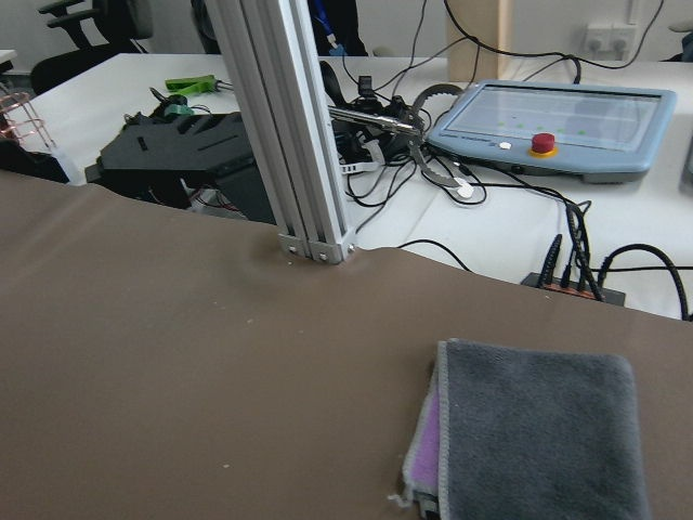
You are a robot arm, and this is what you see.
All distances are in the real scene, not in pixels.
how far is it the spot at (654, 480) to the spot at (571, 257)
The distance is about 9.9 inches.
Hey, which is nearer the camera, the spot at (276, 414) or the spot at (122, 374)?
The spot at (276, 414).
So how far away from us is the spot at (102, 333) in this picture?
Approximately 17.5 inches.
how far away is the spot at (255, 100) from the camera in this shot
Maybe 14.5 inches.
